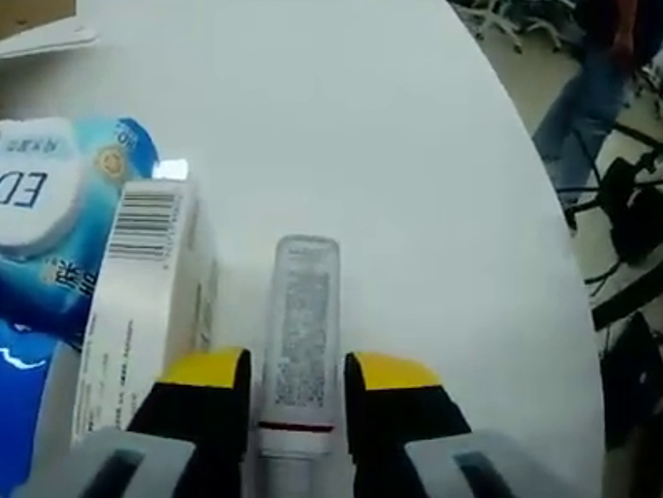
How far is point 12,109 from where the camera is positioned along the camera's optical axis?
0.642 ft

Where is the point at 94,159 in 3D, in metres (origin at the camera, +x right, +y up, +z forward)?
(-0.094, 0.033, 0.113)

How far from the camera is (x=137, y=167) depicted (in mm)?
135

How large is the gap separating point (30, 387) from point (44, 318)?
0.026 m

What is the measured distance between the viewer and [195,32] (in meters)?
0.274

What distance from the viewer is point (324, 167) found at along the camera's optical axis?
0.207m

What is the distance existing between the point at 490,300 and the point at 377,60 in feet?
0.737

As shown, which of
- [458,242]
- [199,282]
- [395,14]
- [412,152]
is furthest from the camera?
[395,14]

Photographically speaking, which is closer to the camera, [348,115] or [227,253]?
[227,253]

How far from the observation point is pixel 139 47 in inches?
10.00

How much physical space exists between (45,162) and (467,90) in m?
0.316

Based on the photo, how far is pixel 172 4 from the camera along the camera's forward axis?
0.309 metres

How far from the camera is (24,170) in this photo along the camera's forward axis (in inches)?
3.81

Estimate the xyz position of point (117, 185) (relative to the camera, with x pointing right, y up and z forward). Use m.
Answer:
(-0.086, 0.023, 0.120)

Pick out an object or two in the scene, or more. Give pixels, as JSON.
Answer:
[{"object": "white tube", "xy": [300, 322]}]

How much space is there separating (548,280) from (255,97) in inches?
9.33

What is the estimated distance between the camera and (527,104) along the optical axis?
165.9cm

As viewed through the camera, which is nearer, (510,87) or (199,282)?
(199,282)
